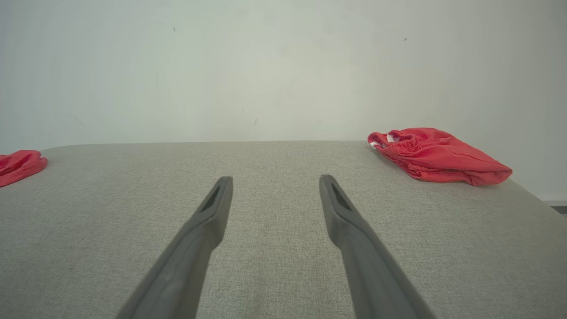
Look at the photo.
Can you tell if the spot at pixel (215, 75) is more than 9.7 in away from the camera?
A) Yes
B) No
A) Yes
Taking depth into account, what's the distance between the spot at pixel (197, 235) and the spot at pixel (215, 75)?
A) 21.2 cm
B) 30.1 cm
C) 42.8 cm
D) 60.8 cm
D) 60.8 cm
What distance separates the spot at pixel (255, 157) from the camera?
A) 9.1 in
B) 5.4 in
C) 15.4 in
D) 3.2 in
C) 15.4 in
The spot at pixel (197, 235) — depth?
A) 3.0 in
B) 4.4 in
A) 3.0 in
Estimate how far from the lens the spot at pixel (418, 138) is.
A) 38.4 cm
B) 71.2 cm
A) 38.4 cm
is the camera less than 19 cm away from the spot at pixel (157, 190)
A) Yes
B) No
B) No
